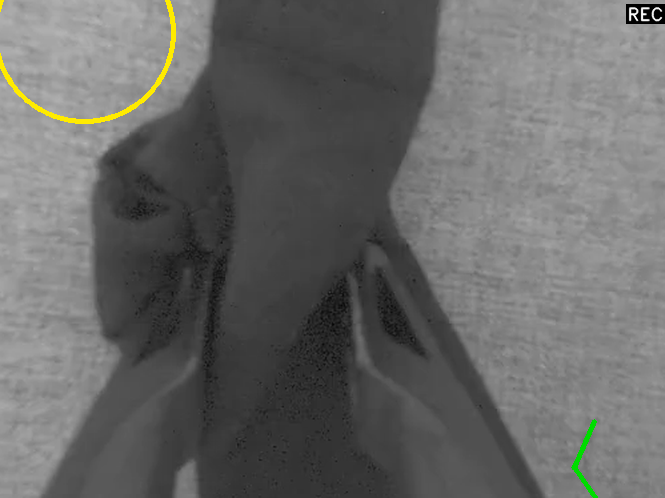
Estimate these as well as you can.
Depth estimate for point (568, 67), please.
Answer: 107 millimetres.
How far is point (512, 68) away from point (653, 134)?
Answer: 27 millimetres.
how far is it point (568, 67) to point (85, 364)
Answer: 90 millimetres.
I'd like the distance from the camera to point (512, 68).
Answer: 105 millimetres.
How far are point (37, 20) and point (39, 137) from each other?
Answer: 18 millimetres.
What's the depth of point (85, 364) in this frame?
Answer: 98 millimetres.
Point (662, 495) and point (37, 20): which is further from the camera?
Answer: Point (662, 495).
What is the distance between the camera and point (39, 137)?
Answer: 94 millimetres.
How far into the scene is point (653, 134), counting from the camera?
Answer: 110 millimetres.
